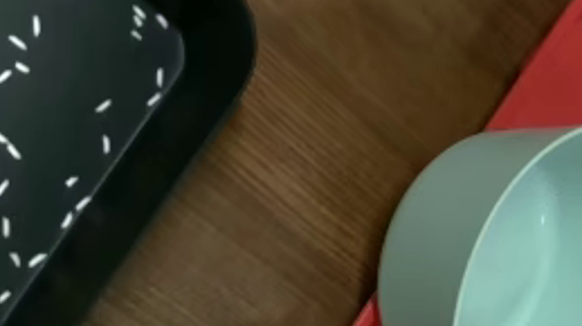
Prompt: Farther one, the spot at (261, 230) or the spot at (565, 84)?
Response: spot at (565, 84)

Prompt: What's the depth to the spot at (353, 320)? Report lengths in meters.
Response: 0.301

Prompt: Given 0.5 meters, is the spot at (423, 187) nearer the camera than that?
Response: yes

